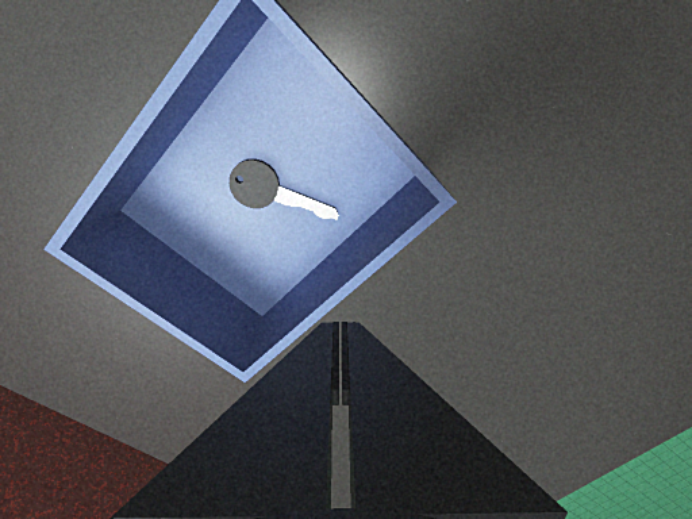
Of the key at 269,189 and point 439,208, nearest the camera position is point 439,208.
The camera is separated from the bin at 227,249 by 213 millimeters.
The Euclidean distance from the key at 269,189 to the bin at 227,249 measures 45 millimeters.
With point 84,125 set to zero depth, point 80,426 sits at 345 millimeters.
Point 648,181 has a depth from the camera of 199 millimeters.
